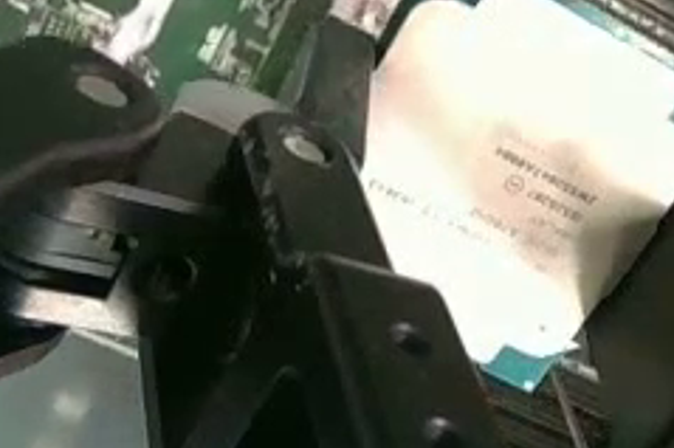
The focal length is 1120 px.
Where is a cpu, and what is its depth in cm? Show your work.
Pixel: (523, 178)
Endpoints: (370, 90), (642, 249)
Apparent size = sqrt((642 - 370)**2 + (249 - 90)**2) = 315 px
Real size ~ 4.2 cm
Distance from the camera = focal length * real size / apparent size = 1120 * 4.2 / 315 = 14.9 cm
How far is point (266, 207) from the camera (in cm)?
10.1
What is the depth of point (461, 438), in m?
0.08
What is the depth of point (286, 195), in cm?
10.2
